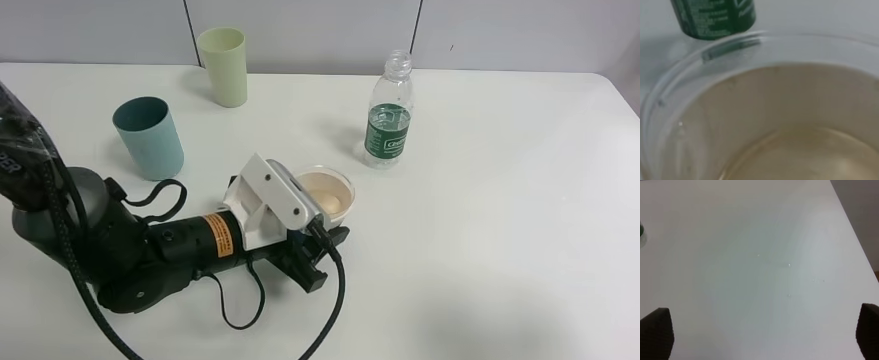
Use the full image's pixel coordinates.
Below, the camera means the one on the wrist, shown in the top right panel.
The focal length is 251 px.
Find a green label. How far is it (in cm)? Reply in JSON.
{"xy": [714, 15], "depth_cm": 16.1}
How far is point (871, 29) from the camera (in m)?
0.19
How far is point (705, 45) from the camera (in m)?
0.17
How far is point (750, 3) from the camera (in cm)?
16.5
